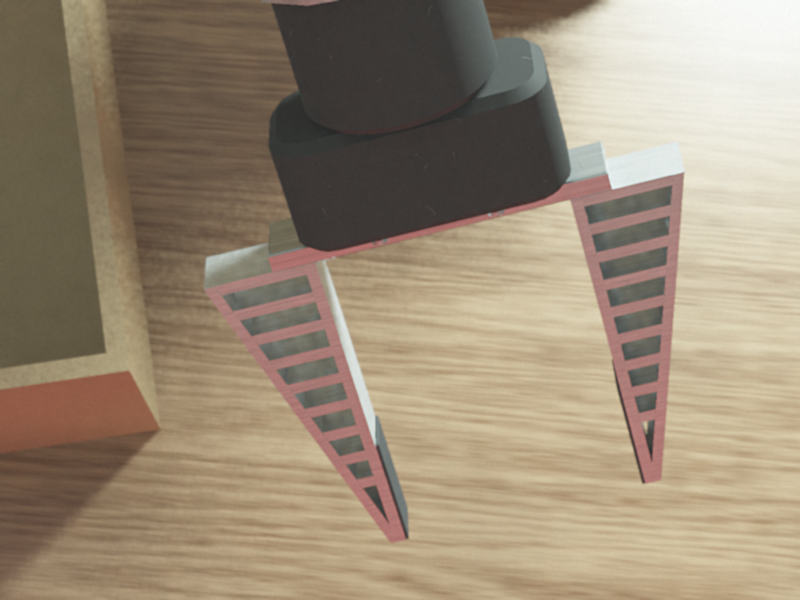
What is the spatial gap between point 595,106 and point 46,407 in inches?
10.78

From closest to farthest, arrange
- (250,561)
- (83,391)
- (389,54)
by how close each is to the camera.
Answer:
(389,54) → (83,391) → (250,561)

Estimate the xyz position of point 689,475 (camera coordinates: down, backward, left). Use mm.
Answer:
(72, -1093, -119)

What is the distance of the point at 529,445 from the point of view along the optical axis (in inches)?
43.17

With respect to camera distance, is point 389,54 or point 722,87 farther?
point 722,87

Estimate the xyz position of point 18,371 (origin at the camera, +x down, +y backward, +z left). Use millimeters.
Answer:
(27, -983, 142)

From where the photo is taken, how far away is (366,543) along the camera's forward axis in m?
1.088

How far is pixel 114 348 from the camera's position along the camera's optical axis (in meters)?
0.985

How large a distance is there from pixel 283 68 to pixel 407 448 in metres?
0.174

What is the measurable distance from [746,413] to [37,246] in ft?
1.000

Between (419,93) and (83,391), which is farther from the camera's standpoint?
(83,391)

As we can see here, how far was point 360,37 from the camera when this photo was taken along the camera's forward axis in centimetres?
70.6

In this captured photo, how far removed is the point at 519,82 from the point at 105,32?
1.392ft

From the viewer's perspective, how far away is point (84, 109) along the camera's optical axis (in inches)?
39.62

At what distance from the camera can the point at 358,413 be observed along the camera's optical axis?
2.581 feet

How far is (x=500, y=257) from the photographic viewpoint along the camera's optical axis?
1.115 m

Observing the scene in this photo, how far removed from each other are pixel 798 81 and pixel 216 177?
25.2cm

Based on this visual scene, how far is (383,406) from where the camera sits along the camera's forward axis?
43.34 inches

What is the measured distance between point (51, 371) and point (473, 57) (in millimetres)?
315

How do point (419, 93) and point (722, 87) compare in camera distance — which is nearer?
point (419, 93)

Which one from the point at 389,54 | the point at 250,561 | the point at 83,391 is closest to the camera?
the point at 389,54

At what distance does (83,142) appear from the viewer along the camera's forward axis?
1003 millimetres

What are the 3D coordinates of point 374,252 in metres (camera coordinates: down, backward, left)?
(-0.020, -1.116, 0.011)
